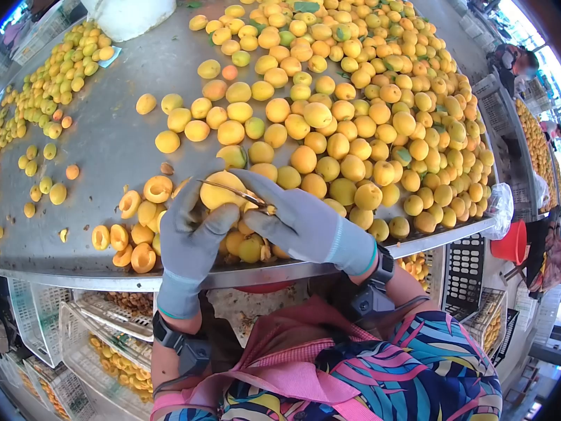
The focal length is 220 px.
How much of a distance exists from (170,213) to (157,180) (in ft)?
0.58

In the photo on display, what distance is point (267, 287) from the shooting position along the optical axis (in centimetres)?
49.0

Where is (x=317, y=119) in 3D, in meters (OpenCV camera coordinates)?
(0.063, -0.153, 0.336)

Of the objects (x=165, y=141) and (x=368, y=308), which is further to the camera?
(x=165, y=141)

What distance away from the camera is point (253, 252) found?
32.6 cm

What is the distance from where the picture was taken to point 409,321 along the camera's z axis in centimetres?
23.3

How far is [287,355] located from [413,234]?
36.2cm

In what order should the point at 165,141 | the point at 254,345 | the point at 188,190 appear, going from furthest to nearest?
the point at 254,345 → the point at 165,141 → the point at 188,190

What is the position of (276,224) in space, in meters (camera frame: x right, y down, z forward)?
(-0.004, 0.014, 0.212)

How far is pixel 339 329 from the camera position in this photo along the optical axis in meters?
0.36

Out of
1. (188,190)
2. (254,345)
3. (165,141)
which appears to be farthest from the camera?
(254,345)

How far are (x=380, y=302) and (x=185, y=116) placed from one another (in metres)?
0.42

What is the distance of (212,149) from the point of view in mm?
384

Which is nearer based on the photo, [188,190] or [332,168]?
[188,190]

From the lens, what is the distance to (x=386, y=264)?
23.6cm

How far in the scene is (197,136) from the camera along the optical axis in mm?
342

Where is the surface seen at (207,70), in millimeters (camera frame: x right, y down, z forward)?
(-144, -286, 351)

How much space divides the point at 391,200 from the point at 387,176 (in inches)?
2.06

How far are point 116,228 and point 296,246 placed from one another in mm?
331

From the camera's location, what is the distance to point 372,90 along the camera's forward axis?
0.39 metres

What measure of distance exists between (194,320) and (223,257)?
14.3 centimetres

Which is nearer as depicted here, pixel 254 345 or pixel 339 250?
pixel 339 250

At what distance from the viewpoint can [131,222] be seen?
333mm
